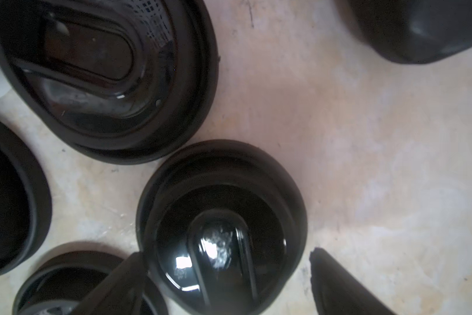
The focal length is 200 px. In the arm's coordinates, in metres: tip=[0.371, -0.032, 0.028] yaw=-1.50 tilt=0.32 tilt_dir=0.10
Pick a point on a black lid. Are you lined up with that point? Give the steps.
Black lid: pixel (223, 226)
Spot straight below the gripper: (227, 264)
Error right in the image: about -0.002 m
Error up in the image: about 0.019 m
Image right, in the arm's axes = (cos(yaw), sin(yaw)) = (cos(-1.50), sin(-1.50)) = (0.071, -0.997)
Image up, in the arm's axes = (-sin(yaw), cos(yaw)) = (0.997, 0.071)
Move = error right * image right + error up * image up = -0.002 * (0.071, -0.997) + 0.019 * (0.997, 0.071) = (0.019, 0.003) m
Goal = tip + move = (0.371, -0.032) + (0.019, 0.003) = (0.390, -0.029) m
Length of the move = sqrt(0.019^2 + 0.003^2) = 0.019 m
Lined up (within 0.02 m)? 0.019 < 0.02, so yes
